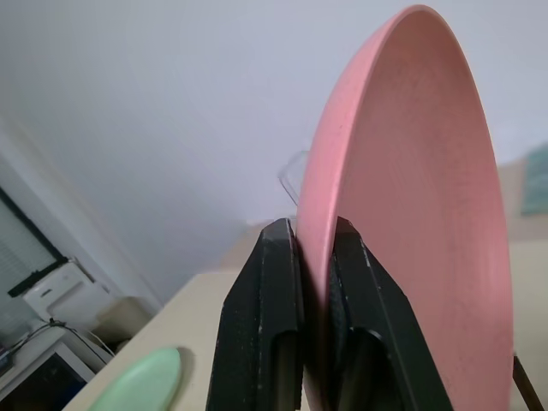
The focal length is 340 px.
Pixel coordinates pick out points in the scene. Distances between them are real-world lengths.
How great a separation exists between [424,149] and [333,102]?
0.344 feet

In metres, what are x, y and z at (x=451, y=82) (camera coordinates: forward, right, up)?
(0.166, 0.090, 0.061)

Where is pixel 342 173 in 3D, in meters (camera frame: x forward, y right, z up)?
(0.071, 0.015, 0.007)

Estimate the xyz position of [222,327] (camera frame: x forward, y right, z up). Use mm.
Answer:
(61, -9, -22)

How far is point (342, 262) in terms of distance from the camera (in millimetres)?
67

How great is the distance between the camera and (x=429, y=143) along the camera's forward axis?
17.4 cm

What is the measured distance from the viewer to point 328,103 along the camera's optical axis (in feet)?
0.301

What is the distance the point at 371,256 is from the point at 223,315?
0.103ft

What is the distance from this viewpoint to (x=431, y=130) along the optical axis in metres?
0.173

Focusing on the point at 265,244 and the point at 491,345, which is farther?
the point at 491,345

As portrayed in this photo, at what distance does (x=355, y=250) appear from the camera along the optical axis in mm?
69

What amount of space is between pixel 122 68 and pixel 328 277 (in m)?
0.965

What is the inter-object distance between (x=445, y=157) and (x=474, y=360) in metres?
0.108

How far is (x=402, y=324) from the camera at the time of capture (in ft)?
0.200

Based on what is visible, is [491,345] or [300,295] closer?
[300,295]

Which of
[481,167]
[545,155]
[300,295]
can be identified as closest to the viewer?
[300,295]

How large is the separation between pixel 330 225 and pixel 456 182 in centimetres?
15.6

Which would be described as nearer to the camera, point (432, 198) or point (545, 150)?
point (432, 198)

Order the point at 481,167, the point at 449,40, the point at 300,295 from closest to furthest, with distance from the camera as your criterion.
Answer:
the point at 300,295 < the point at 449,40 < the point at 481,167

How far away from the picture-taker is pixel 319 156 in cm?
8.0

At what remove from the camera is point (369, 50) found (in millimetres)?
87

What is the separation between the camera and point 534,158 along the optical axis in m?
0.474
